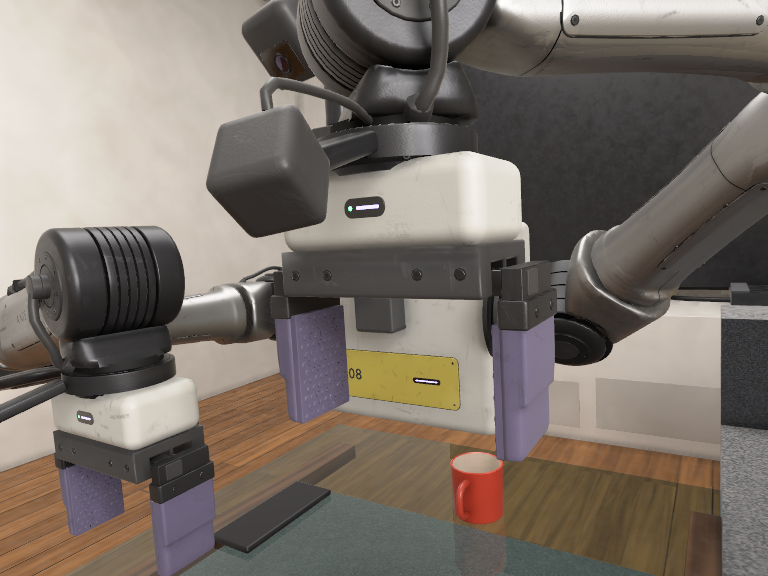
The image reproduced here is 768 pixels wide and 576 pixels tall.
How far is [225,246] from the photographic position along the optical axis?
353.4 cm

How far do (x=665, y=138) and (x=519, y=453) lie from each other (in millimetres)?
2666

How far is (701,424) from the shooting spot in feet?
6.988

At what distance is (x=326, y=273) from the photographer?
22.5 cm

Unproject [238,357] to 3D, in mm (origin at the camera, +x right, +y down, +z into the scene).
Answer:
(-994, 475, 3632)

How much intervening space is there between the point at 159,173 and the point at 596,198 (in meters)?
2.426

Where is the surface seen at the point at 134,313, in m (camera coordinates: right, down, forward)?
(-0.160, 0.016, 0.342)

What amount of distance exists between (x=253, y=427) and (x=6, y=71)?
2.059m

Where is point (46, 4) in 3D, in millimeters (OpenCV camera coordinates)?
(-1644, -1381, 2590)

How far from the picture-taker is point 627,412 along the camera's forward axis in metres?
2.273

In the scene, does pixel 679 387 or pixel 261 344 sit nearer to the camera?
pixel 679 387

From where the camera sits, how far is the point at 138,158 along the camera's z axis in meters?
3.002

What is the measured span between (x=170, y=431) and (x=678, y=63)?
0.354 metres

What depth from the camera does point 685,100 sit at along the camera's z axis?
2378 mm

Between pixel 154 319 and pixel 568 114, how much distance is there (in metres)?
2.676

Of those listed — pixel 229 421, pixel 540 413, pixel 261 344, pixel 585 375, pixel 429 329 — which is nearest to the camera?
pixel 540 413

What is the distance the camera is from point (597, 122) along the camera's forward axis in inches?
101.54

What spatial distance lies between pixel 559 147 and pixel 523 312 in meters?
2.731

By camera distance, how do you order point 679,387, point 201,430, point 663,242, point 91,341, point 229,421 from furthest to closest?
point 229,421
point 679,387
point 663,242
point 201,430
point 91,341

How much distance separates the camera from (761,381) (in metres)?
1.273

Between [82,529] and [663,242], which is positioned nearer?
[82,529]

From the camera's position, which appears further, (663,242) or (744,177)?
(663,242)

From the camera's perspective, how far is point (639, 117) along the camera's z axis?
8.141 feet
